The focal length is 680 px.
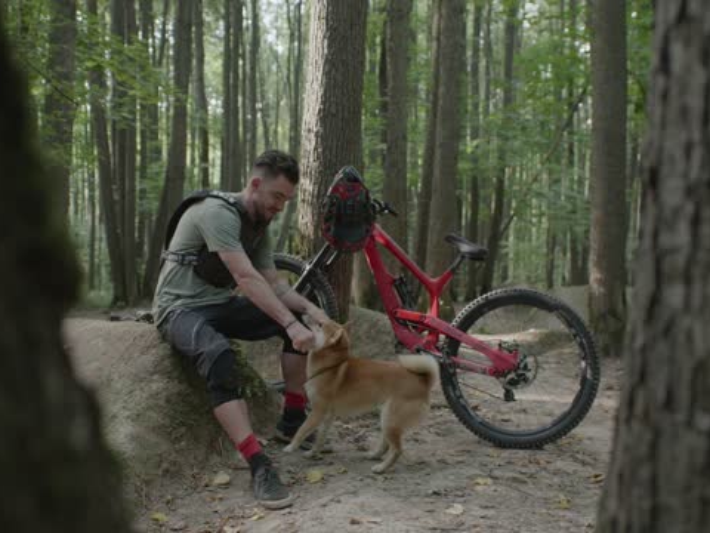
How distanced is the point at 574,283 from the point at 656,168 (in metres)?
19.4

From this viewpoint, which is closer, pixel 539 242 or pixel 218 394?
pixel 218 394

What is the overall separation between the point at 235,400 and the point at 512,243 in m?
24.7

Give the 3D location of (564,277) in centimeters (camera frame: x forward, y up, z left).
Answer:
(3065, -49, -929)

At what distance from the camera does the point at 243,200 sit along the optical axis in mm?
4401

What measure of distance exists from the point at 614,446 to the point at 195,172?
24.9 metres

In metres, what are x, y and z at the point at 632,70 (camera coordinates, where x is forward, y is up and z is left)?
(13.37, 3.79, -5.35)

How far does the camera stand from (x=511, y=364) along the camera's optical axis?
4861 mm

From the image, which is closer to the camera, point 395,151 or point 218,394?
point 218,394

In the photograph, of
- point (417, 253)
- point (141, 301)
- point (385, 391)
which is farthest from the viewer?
point (141, 301)

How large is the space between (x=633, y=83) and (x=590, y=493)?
12225 mm

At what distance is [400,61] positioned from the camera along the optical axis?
11.0 m

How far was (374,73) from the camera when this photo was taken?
72.7 ft

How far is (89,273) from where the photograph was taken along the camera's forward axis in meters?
24.5

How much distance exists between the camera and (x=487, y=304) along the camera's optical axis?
4916 millimetres

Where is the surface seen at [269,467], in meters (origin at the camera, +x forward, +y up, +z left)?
(3.88, -1.15, 0.49)

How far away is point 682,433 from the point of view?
1481 mm

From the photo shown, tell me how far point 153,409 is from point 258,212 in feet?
4.78

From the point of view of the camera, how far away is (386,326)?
21.7ft

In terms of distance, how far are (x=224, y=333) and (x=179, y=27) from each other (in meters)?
13.4

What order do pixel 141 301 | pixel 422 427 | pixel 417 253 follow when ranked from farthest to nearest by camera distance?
pixel 141 301, pixel 417 253, pixel 422 427

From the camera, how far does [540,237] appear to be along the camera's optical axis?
110 ft

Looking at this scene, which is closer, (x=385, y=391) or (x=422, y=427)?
(x=385, y=391)
